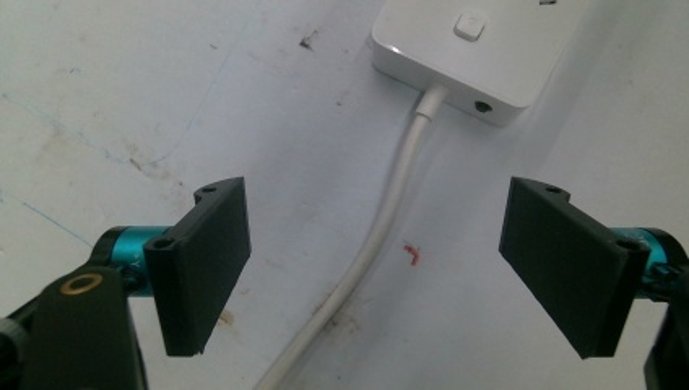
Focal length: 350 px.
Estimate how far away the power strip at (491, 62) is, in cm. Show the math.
True span: about 8.8 cm
Endpoints: (374, 62), (556, 62)
Span in pixels = 556 - 374 = 182 px
Depth = focal length * true span / span in pixels = 350 * 8.8 / 182 = 16.9 cm
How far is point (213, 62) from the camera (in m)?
0.216
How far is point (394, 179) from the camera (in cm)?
19.2
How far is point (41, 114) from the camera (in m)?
0.226
